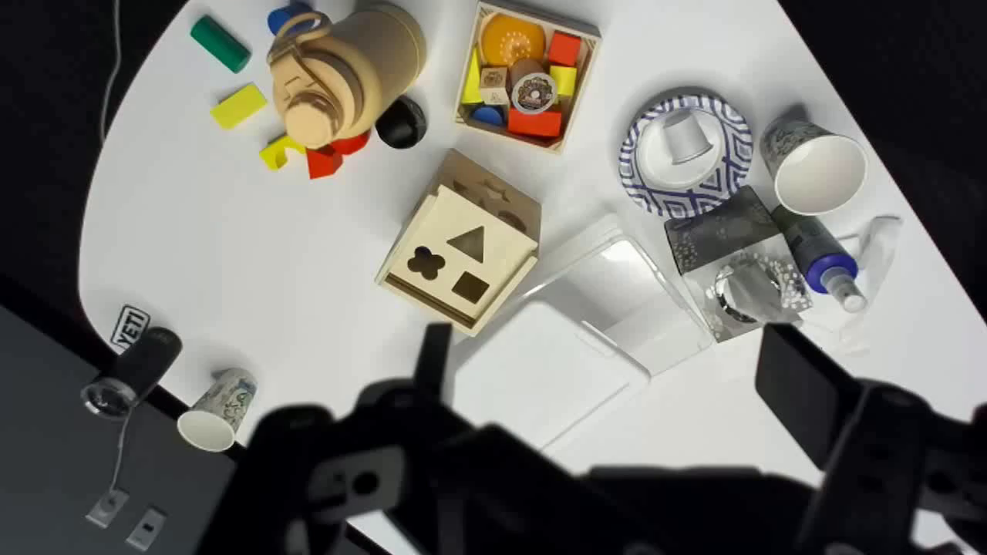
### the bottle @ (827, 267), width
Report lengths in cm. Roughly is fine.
6

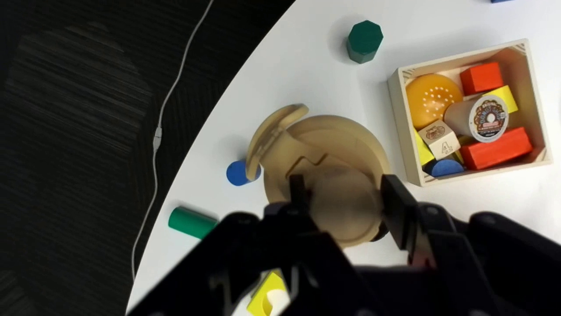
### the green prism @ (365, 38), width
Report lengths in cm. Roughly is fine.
4

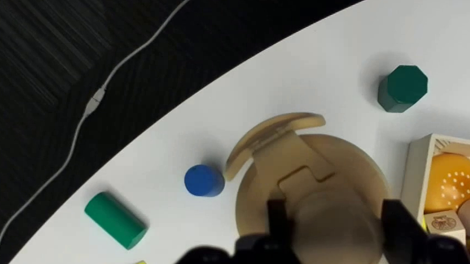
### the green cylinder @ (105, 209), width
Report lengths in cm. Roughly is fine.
3

